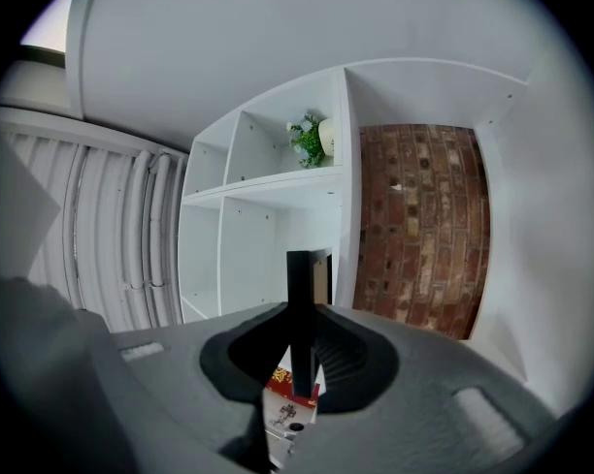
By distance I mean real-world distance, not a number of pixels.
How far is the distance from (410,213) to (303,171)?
0.414 meters

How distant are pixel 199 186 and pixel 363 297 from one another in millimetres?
831

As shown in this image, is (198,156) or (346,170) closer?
(346,170)

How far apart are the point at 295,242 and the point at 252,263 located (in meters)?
0.173

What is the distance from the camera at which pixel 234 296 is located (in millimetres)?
423

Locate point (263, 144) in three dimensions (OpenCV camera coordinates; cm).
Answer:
(-12.4, -34.1, 48.0)

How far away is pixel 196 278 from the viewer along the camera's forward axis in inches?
23.50

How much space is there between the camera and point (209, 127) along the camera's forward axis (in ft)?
1.545

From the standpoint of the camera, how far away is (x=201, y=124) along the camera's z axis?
789 mm

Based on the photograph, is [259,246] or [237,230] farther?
[259,246]

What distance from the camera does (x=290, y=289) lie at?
10.4 centimetres

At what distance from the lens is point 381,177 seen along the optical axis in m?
0.468

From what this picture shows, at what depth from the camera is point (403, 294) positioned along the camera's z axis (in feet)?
1.418

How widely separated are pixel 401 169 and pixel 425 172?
9.1 centimetres

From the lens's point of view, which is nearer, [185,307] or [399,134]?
[399,134]

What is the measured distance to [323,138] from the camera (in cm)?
38.8

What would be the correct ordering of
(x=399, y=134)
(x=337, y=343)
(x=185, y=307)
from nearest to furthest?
(x=337, y=343), (x=399, y=134), (x=185, y=307)

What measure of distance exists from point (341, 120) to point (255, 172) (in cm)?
32.5

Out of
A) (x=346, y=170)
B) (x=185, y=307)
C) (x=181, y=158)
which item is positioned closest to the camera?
(x=346, y=170)

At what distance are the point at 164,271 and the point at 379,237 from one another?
1.544 m

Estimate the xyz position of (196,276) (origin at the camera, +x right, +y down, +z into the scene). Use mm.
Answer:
(-469, 188, 596)

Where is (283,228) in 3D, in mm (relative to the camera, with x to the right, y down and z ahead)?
(-52, -35, 574)

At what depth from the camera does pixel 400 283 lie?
439 millimetres
